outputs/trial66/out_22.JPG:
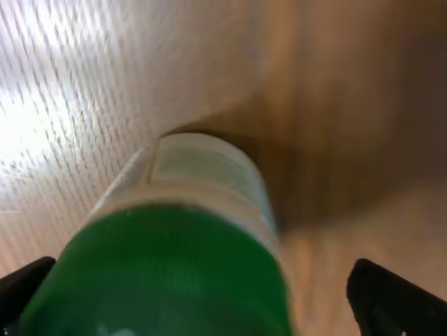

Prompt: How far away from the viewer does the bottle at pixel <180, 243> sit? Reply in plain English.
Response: I'd estimate 2.7 inches.

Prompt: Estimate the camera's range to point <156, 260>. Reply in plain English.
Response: Depth: 2.5 inches.

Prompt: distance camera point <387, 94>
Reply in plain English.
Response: It's about 4.8 inches away.

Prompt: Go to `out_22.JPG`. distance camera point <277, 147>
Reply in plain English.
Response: The depth is 5.2 inches.

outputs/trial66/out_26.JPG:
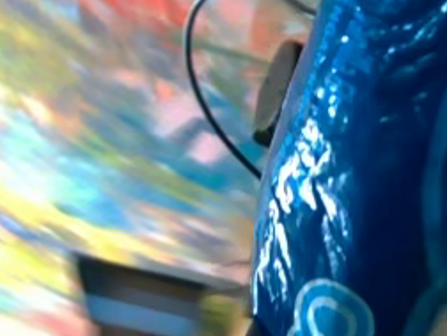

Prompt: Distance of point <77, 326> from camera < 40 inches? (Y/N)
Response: N

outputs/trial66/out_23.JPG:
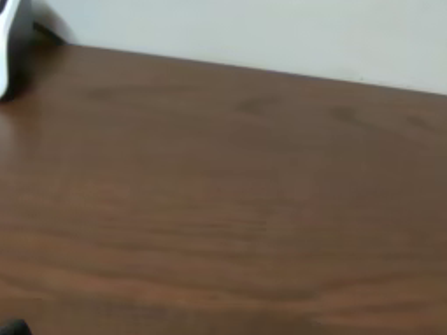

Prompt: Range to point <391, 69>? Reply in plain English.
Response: It's 23.2 inches away.

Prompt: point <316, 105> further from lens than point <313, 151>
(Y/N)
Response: Y

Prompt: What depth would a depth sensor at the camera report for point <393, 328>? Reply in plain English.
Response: It's roughly 12.2 inches from the lens.

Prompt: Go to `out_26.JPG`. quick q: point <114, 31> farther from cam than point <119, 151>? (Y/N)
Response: N

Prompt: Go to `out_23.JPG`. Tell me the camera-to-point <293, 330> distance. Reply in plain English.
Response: Roughly 12.1 inches from the viewpoint.

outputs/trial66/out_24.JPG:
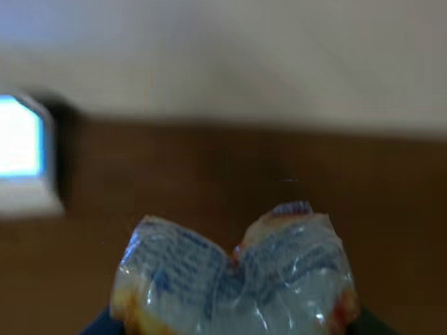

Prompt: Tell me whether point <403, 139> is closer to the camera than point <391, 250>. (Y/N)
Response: N

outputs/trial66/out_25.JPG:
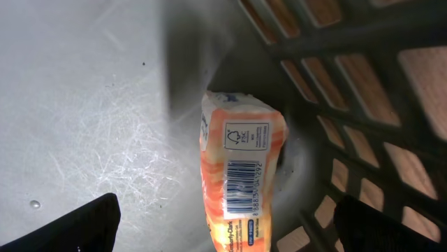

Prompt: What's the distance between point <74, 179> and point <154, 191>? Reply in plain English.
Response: Around 2.0 inches.

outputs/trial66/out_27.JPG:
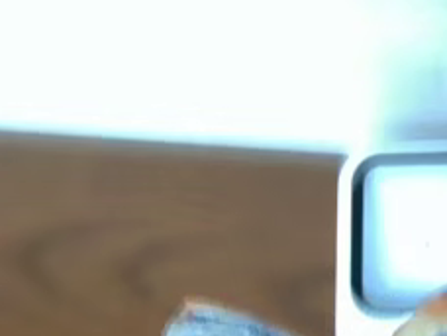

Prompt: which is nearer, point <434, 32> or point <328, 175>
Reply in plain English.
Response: I'd say point <434, 32>.

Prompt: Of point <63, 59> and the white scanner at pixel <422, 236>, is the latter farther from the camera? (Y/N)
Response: N

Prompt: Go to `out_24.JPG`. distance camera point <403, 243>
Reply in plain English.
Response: Looks like 18.1 inches.

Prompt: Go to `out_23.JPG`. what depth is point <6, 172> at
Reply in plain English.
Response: It's about 16.1 inches away.

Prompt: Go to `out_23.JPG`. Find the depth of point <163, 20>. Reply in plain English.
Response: It's about 23.3 inches away.

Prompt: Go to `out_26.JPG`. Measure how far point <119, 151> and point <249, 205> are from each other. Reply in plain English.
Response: About 13.8 inches.

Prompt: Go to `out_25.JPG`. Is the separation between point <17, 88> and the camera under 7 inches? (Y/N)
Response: Y

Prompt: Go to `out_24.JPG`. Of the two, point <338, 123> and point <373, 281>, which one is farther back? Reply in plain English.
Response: Point <338, 123> is deeper.

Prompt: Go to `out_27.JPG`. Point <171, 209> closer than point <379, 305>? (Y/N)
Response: N

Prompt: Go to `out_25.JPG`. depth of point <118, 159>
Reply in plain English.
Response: Estimated at 5.7 inches.

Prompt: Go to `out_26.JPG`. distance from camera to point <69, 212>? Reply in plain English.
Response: Estimated at 65.4 inches.

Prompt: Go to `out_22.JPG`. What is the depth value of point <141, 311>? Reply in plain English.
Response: It's about 2.3 inches away.

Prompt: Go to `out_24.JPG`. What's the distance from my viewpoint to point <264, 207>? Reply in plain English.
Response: It's 17.5 inches away.

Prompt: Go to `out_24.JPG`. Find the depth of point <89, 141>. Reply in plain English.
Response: It's about 17.5 inches away.

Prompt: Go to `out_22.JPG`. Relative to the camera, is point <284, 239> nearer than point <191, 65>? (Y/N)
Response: N

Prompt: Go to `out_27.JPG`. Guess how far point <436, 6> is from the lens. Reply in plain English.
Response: Looks like 12.0 inches.

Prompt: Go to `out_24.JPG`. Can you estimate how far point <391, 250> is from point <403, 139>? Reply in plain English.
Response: Roughly 7.9 inches.

